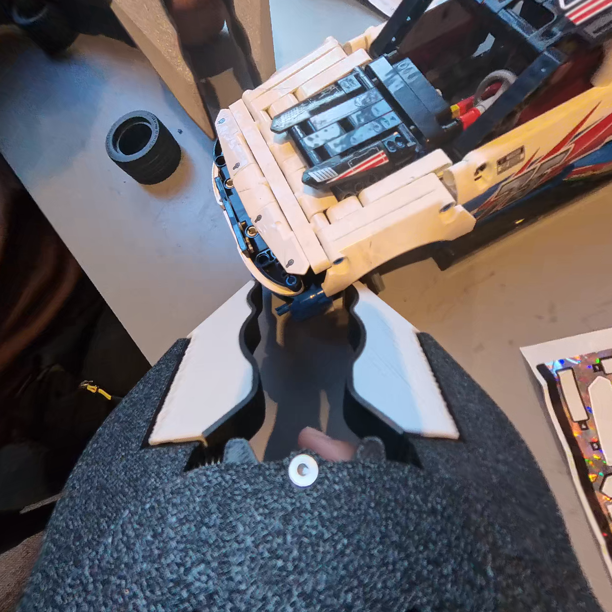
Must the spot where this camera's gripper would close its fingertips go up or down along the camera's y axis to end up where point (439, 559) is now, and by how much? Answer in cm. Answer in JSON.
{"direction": "down", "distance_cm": 5.4}

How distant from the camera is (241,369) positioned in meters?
0.079

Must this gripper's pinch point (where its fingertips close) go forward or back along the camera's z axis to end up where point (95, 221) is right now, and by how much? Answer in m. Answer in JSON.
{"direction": "forward", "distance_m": 0.043}

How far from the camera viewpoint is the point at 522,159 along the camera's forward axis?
0.105m

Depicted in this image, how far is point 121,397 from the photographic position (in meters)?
0.265

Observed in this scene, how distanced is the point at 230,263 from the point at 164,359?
0.323 feet

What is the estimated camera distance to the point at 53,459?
333 millimetres

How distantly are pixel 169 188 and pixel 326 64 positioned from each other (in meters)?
0.132

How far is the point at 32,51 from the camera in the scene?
0.812ft

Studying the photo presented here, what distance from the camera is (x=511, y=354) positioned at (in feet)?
0.436

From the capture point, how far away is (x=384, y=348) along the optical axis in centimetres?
8.8

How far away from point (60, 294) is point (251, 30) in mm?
279

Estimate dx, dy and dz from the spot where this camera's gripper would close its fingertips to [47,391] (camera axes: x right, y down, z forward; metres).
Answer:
(-0.264, 0.102, 0.110)

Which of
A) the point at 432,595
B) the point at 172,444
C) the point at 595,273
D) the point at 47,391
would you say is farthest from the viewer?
the point at 47,391

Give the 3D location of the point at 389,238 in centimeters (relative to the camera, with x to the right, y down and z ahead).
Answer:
(3.5, -2.8, 10.7)

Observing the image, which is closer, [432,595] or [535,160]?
[432,595]

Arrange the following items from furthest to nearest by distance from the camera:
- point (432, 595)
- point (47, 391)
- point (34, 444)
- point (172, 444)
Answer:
point (34, 444) > point (47, 391) > point (172, 444) > point (432, 595)

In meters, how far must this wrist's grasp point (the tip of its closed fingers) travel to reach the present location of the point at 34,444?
0.405

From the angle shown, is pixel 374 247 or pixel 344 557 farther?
pixel 374 247

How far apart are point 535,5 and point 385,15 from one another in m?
0.144

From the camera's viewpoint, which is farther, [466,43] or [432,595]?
[466,43]

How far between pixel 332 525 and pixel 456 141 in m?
0.134

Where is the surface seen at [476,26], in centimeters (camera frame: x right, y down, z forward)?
(7.9, -12.9, 11.9)

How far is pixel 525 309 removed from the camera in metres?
0.136

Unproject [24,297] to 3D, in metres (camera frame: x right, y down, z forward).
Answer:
(-0.253, -0.008, 0.231)

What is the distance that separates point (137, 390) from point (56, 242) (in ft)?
0.909

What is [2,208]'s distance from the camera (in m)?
0.213
